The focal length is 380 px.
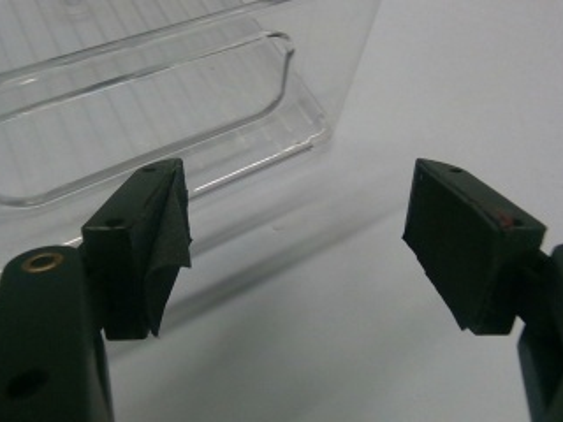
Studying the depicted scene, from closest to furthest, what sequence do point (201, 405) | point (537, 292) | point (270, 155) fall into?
1. point (537, 292)
2. point (201, 405)
3. point (270, 155)

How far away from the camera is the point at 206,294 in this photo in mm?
140

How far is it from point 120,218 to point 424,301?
4.56 inches

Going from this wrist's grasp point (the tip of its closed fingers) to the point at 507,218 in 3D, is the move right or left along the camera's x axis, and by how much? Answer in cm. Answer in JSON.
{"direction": "right", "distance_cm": 4.2}

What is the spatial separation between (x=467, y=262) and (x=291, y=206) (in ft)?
0.27

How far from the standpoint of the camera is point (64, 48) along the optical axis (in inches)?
6.99

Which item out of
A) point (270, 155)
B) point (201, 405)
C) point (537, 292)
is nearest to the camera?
point (537, 292)

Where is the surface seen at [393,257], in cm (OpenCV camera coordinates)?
(4.4, 1.8, 15.2)

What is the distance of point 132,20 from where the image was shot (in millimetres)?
189

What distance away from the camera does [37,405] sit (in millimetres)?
48

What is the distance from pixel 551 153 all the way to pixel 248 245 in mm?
151

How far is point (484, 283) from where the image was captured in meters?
0.08

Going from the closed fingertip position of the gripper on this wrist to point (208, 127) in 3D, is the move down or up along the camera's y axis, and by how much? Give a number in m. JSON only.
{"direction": "up", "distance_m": 0.032}

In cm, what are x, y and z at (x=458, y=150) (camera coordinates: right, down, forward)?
(8.2, -2.8, 17.7)

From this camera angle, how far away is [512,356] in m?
0.14

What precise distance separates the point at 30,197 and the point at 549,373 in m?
0.17

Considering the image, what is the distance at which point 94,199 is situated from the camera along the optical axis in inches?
5.83

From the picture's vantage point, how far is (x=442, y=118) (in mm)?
184

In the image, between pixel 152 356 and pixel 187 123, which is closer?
pixel 152 356

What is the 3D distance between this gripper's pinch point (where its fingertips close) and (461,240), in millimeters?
44

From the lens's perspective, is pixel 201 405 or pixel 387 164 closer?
pixel 201 405

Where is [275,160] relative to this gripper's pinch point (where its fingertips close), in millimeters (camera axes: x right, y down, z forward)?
(-7, -17, 56)

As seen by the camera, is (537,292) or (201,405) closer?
(537,292)

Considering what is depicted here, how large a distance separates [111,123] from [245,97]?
0.06 m

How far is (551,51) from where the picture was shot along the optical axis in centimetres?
21.2

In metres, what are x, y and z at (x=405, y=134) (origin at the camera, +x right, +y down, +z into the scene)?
(0.058, -0.036, 0.178)

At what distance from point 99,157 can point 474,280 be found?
142 millimetres
